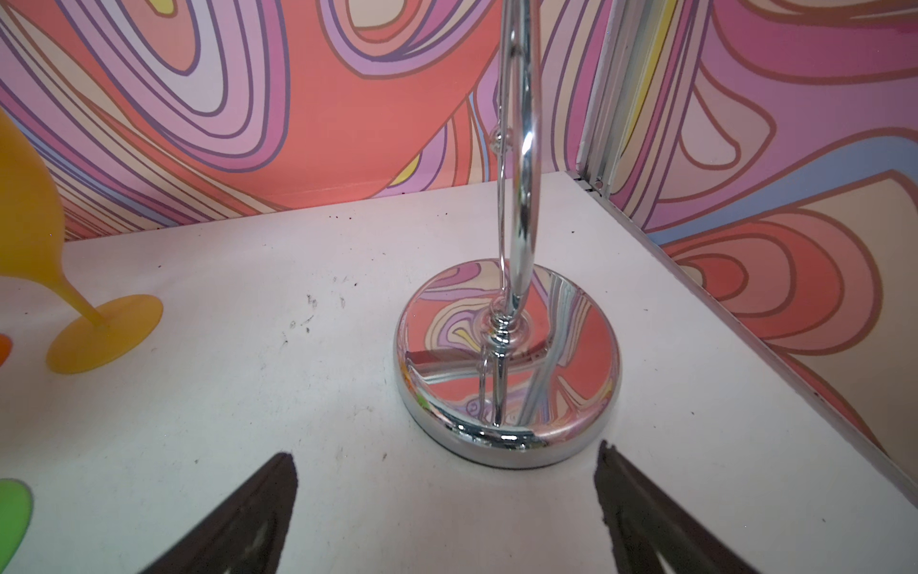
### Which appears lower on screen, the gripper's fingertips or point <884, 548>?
point <884, 548>

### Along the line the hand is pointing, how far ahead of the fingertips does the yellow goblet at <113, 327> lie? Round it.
0.16 m

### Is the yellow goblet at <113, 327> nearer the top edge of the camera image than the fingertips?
yes

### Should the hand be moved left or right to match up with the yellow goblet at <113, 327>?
left

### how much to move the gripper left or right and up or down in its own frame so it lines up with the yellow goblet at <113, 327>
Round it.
left 0.26 m and down 0.05 m

